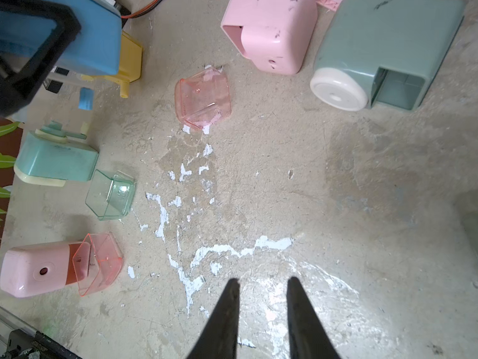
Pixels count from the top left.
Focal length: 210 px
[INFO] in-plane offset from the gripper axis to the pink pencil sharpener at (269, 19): right by 0.6 cm and up by 11.3 cm
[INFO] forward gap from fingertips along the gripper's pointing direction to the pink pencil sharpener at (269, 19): 15.7 cm
